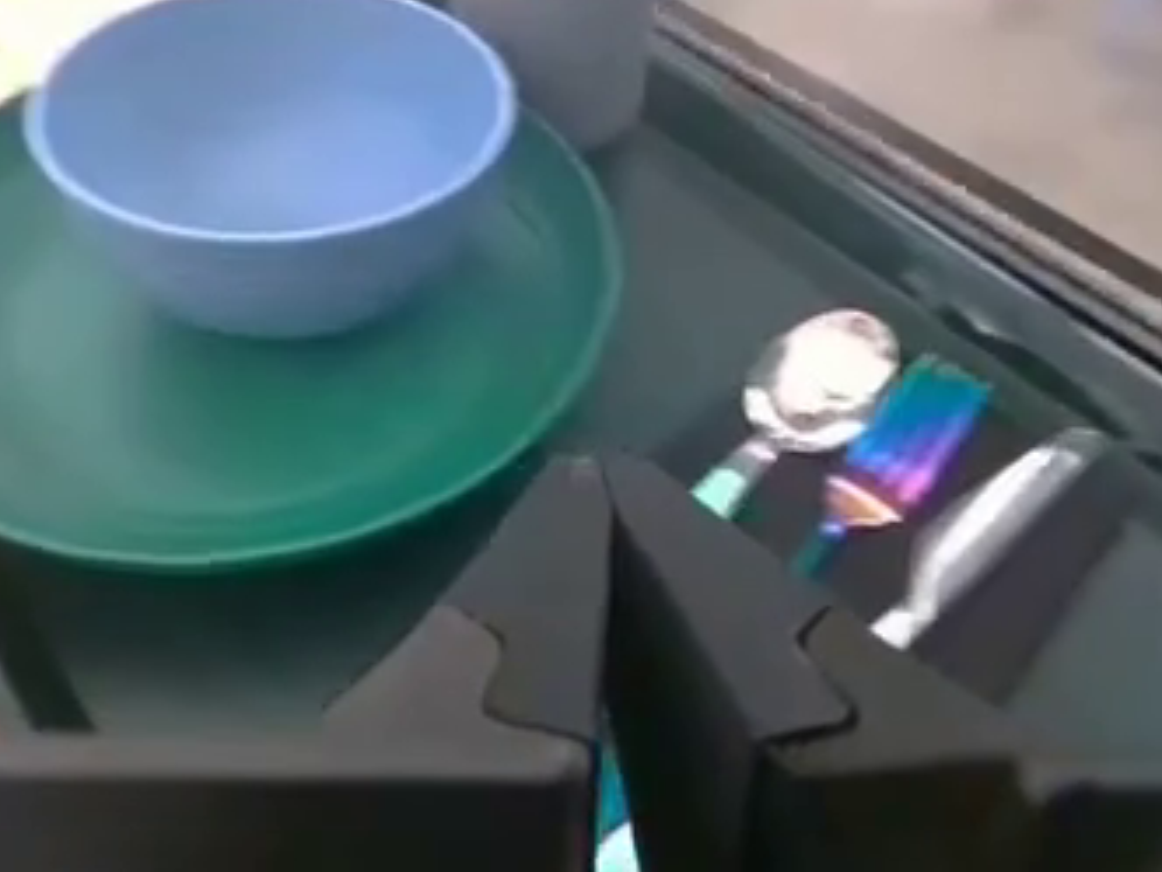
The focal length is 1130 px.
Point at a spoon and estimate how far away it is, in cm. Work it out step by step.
Position in the image: (827, 362)
Edges: (745, 384), (841, 443)
Apparent size = sqrt((841 - 745)^2 + (443 - 384)^2) = 113 px
Actual size: about 3.7 cm
Distance from the camera = focal length * actual size / apparent size = 1130 * 3.7 / 113 = 37.0 cm
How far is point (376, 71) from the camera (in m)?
0.406
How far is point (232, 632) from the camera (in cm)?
31.4
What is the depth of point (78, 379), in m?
0.368
